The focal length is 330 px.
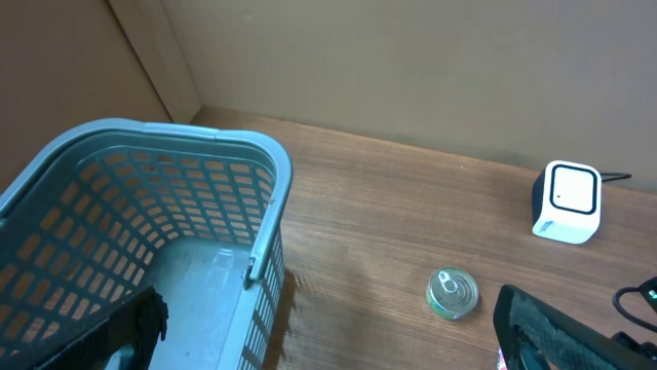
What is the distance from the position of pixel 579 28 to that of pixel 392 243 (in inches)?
17.31

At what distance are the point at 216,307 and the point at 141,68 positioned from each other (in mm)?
493

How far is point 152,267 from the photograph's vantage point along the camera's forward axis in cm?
56.0

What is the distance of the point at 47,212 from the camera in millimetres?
385

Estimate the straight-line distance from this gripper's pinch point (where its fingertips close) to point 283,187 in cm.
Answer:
25.2

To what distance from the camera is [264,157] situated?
0.39 meters

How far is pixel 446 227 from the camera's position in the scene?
24.63 inches

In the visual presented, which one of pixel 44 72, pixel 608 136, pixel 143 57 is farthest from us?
pixel 143 57

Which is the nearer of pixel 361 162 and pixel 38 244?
pixel 38 244

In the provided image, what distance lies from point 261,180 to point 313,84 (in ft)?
1.21

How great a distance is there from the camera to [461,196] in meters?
0.67

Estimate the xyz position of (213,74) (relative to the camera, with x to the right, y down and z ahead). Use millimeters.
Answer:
(-276, -264, 789)

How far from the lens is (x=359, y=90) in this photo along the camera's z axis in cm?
69.8

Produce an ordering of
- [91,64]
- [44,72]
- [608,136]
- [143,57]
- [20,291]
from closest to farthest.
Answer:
[20,291] < [44,72] < [91,64] < [608,136] < [143,57]

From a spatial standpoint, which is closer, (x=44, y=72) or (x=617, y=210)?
(x=44, y=72)

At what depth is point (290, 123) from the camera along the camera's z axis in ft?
2.69

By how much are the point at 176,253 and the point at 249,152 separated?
29.9 cm

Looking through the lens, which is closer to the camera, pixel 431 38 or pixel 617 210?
pixel 431 38

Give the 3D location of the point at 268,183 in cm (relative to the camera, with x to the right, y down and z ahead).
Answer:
(-7.6, -0.3, 42.1)

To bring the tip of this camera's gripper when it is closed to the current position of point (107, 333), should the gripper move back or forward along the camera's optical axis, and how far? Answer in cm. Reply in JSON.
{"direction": "back", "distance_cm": 2.3}

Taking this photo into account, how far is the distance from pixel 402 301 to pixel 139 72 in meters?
0.66

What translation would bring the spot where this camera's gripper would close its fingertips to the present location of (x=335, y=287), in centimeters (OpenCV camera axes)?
(1.2, 13.9, 47.3)

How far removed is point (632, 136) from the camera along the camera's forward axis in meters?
0.59

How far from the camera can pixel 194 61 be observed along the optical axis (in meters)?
0.77

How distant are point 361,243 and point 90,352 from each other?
563 millimetres

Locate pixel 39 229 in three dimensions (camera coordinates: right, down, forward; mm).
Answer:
(-332, 50, 377)

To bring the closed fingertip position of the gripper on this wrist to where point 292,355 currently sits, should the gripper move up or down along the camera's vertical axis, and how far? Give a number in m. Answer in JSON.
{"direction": "down", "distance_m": 0.225}
